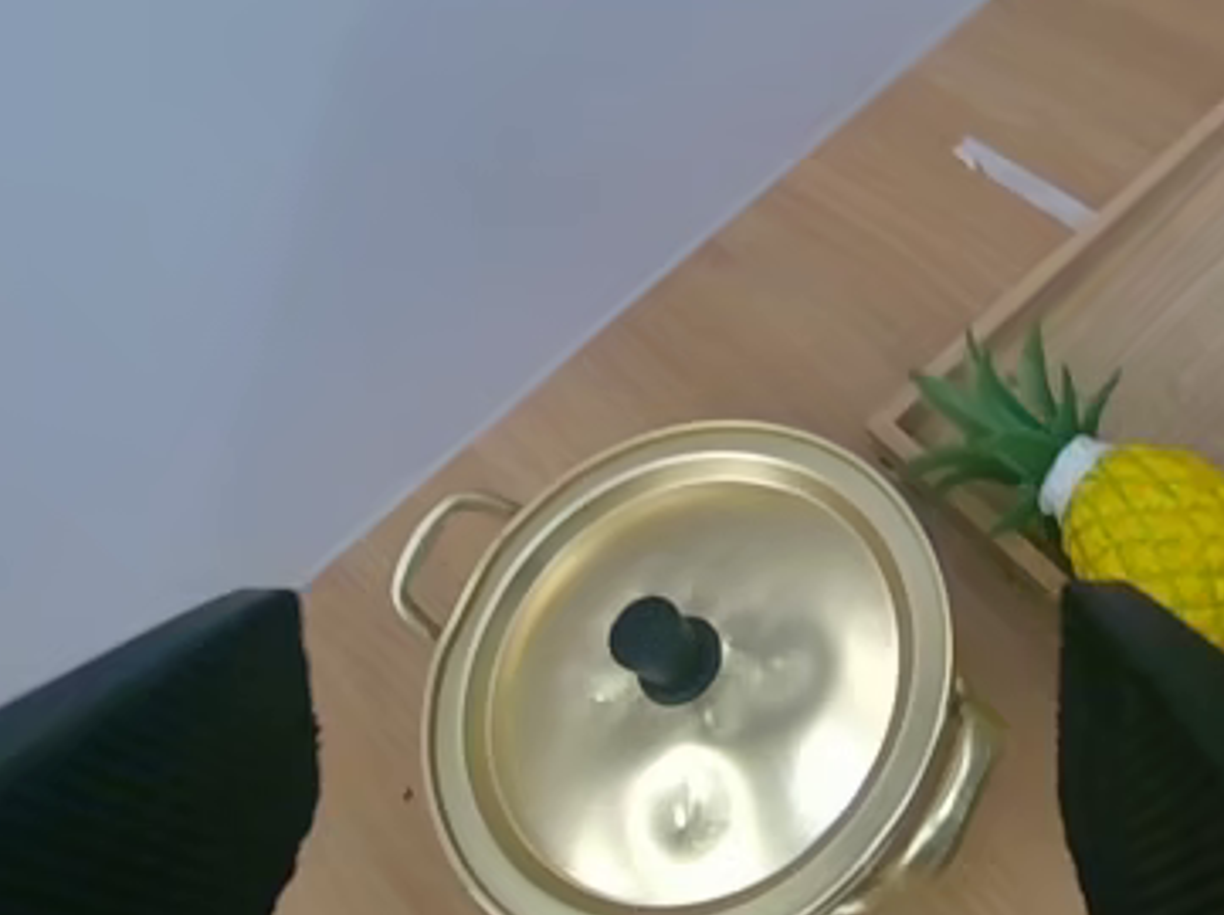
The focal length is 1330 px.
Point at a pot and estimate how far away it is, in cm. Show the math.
Pixel: (737, 811)
Opposite edges: (427, 791), (946, 602)
Apparent span = sqrt((946 - 427)^2 + (791 - 602)^2) = 552 px
True span ≈ 16.8 cm
Distance = focal length * true span / apparent span = 1330 * 16.8 / 552 = 40.5 cm
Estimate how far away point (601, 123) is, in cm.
53.4
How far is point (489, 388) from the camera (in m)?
0.570
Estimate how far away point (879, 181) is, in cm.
59.2
